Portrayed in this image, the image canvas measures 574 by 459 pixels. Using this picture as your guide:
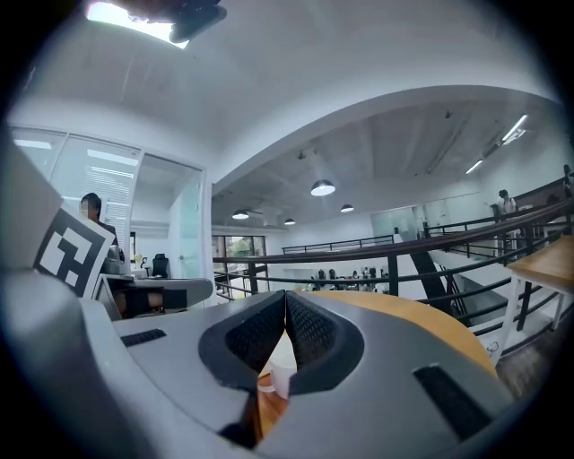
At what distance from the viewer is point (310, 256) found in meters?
1.018

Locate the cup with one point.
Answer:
(281, 377)

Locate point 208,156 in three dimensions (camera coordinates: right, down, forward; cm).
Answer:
(-126.6, -112.2, 184.9)

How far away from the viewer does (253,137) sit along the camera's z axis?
148.4 centimetres

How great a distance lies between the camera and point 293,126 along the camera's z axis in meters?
1.131

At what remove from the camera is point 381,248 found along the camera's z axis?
752 millimetres

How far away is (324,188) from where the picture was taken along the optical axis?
2.594 metres

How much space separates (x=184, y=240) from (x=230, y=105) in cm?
238.7

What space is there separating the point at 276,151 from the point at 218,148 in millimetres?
1349

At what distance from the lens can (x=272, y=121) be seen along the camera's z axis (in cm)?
132.9

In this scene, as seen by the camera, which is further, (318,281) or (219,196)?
(219,196)

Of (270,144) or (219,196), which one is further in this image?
(219,196)

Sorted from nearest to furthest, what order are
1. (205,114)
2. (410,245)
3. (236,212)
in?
(410,245) < (205,114) < (236,212)

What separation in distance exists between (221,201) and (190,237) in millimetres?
3332

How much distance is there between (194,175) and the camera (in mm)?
1711

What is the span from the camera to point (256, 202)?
5535 millimetres

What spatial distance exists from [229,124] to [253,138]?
1.104 meters

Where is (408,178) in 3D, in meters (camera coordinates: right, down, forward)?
(4.713, -1.855, 4.077)
